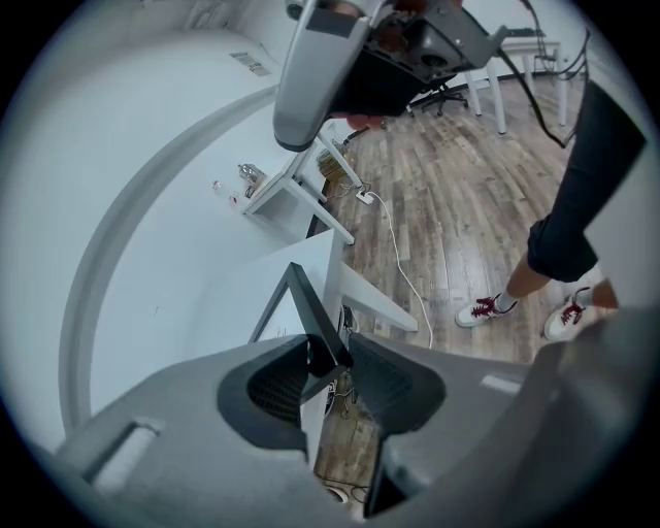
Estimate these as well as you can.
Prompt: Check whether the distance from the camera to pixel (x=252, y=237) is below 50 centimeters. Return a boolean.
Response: False

